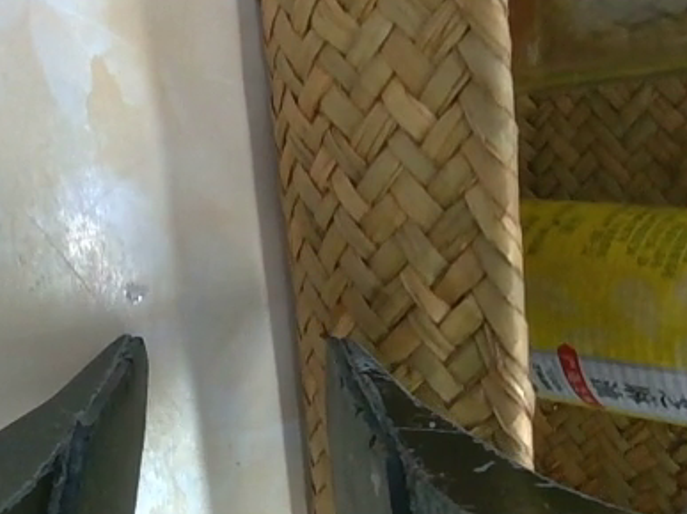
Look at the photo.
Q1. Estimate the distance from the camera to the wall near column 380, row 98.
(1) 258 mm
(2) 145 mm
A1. 2

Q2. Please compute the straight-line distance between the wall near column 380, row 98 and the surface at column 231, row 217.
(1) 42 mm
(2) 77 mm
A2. 1

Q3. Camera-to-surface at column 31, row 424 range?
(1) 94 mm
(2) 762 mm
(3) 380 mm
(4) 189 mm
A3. 1

